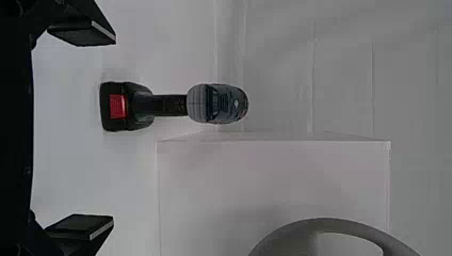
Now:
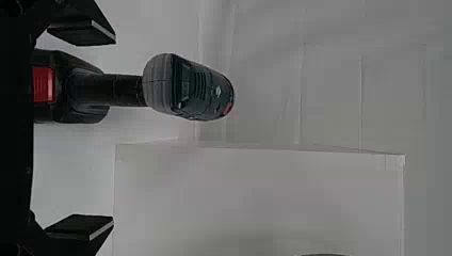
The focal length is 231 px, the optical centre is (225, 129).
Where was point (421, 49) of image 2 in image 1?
[433, 33]
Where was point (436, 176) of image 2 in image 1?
[448, 157]
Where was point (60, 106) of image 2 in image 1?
[129, 119]
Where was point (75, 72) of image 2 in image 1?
[136, 94]
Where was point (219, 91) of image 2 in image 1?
[236, 103]
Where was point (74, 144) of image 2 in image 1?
[131, 143]
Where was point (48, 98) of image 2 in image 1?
[123, 115]
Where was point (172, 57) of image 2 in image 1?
[205, 87]
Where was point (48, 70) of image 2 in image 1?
[121, 96]
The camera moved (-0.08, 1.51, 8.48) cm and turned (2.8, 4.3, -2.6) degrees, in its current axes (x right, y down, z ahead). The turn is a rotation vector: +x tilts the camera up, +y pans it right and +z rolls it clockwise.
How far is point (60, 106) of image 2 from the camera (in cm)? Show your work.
Match in image 1: (129, 119)
Lens distortion: small
Corrected for the turn = (129, 119) rotated by (-2.8, -4.3, 2.6) degrees = (108, 125)
Disparity in x = 108 - 60 = 48 px
Pixels from centre = 108 - 225 = -117 px
Depth = (focal length * move right - pixels from centre * move ahead) / disparity = (231 * (-0.08) - (-117) * 8.48) / 48 = (-18.48 - (-992.16)) / 48 = 973.68 / 48 = 20.3 cm
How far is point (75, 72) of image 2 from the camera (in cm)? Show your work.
Match in image 1: (136, 94)
Lens distortion: small
Corrected for the turn = (136, 94) rotated by (-2.8, -4.3, 2.6) degrees = (118, 100)
Disparity in x = 118 - 75 = 43 px
Pixels from centre = 118 - 225 = -107 px
Depth = (focal length * move right - pixels from centre * move ahead) / disparity = (231 * (-0.08) - (-107) * 8.48) / 43 = (-18.48 - (-907.36)) / 43 = 888.88 / 43 = 20.7 cm
